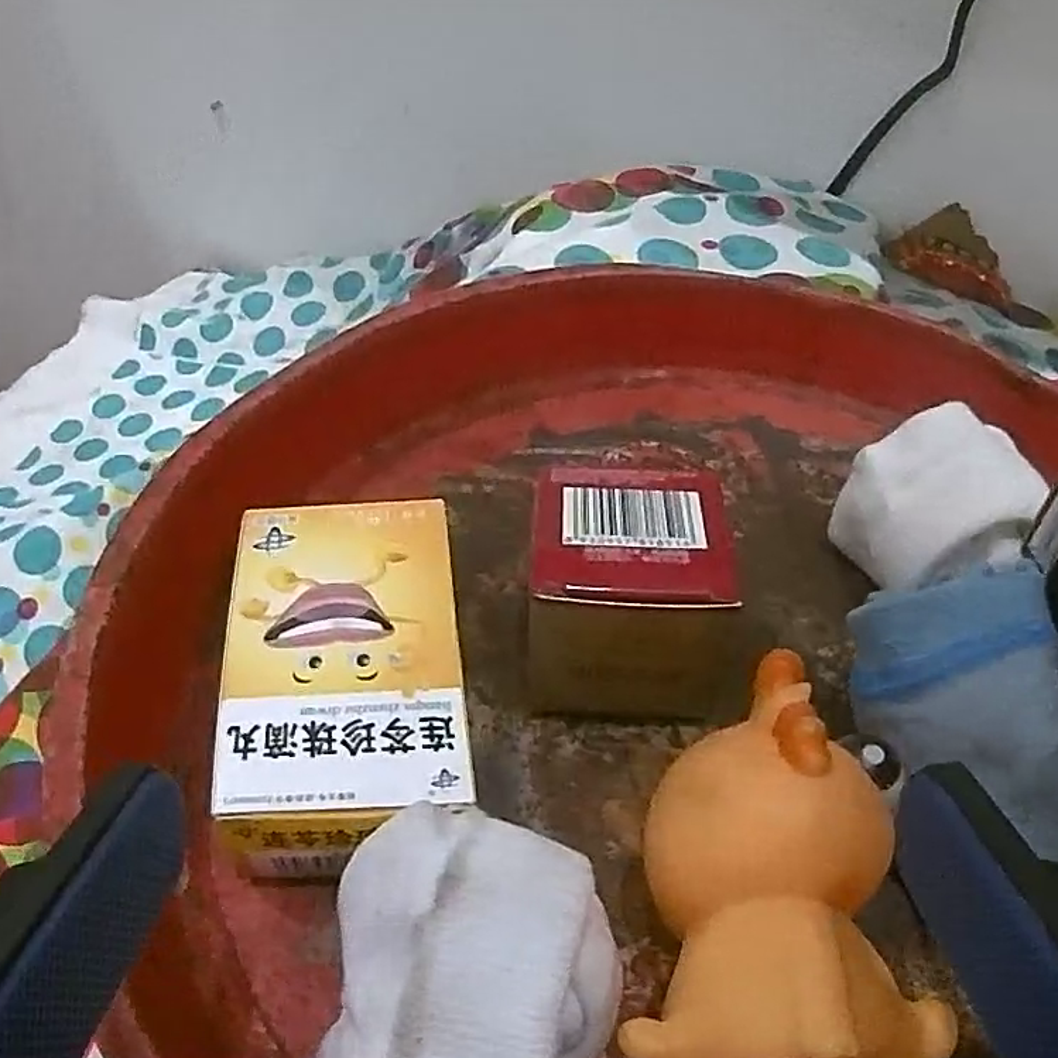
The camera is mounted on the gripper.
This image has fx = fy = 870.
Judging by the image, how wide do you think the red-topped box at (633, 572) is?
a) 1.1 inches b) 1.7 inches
b

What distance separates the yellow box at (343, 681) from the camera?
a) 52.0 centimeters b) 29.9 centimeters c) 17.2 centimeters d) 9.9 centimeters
c

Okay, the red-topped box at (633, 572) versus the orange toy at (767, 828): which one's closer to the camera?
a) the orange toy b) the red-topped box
a

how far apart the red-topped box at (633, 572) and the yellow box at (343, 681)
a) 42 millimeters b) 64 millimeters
b

